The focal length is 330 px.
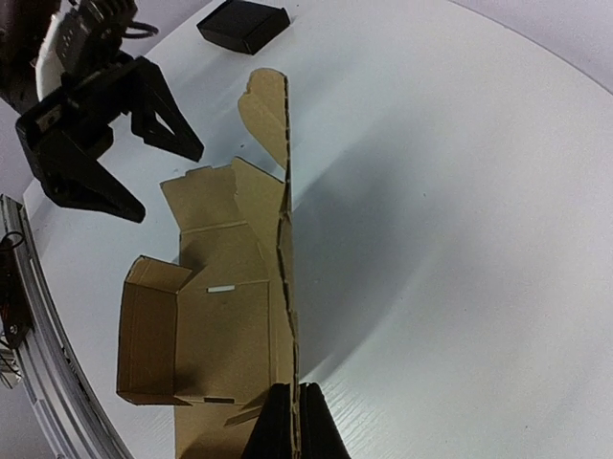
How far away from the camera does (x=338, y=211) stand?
30.4cm

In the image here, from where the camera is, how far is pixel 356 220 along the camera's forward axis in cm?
29.6

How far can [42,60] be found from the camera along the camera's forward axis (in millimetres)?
167

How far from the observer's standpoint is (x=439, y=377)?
0.234m

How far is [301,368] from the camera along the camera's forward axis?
0.866 feet

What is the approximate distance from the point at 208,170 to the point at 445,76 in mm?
282

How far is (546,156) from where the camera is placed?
267 mm

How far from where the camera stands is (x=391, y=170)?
30.4cm

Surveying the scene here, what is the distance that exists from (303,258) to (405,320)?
0.348 feet

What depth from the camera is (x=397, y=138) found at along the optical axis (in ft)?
1.029

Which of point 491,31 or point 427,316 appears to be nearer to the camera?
point 427,316

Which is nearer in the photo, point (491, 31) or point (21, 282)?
point (491, 31)

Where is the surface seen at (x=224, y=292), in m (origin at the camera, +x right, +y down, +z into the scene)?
(-0.071, 0.059, 0.302)

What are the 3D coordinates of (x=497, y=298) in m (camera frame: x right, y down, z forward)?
(0.168, 0.058, 0.241)

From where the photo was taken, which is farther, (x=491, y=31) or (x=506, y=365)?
(x=491, y=31)

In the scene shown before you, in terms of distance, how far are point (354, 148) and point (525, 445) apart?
324mm

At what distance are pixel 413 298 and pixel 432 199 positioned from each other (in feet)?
0.305
